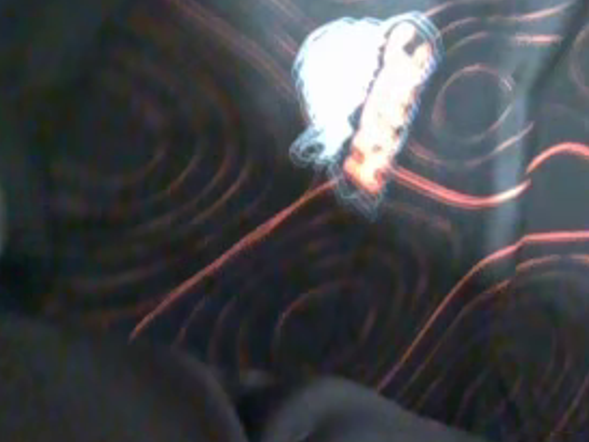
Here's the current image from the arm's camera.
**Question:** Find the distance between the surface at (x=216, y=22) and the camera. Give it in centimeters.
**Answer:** Approximately 24.4 centimeters.

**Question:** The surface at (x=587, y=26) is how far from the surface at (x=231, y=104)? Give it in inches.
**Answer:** Approximately 8.1 inches.

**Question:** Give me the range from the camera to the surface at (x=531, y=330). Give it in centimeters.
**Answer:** 34.1 centimeters, roughly.

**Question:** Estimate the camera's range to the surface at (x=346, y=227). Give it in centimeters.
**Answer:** It's about 28.1 centimeters away.

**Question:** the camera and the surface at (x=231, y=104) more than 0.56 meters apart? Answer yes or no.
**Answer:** No

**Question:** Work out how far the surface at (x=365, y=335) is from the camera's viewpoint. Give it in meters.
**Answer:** Around 0.286 meters.

